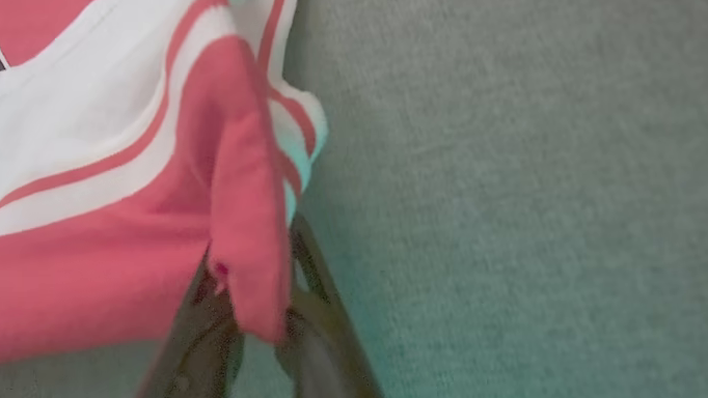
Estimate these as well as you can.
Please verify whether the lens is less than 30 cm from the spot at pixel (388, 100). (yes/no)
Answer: yes
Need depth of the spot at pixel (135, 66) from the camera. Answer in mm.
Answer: approx. 148 mm
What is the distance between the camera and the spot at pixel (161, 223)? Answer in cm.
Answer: approx. 13.0 cm
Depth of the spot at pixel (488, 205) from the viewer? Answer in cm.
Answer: approx. 14.8 cm
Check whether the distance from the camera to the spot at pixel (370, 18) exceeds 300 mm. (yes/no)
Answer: no
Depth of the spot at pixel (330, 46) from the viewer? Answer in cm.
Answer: approx. 17.4 cm
